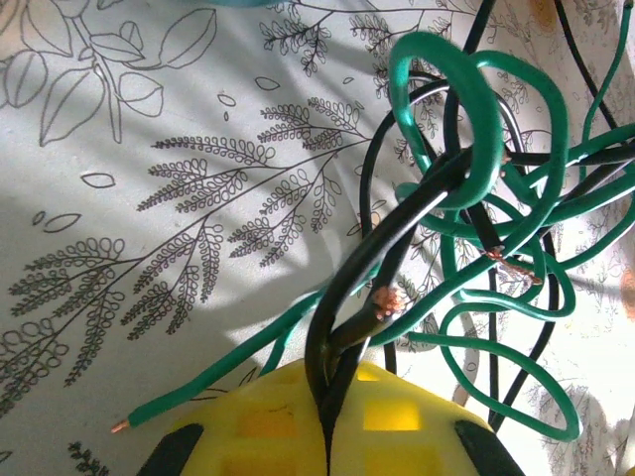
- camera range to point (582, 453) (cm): 19.4
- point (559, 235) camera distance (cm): 19.9
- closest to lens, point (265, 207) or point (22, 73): point (22, 73)
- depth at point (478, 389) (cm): 14.4
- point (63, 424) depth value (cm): 6.7
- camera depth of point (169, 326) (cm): 7.9
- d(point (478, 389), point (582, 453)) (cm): 10.4
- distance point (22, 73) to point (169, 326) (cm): 5.3
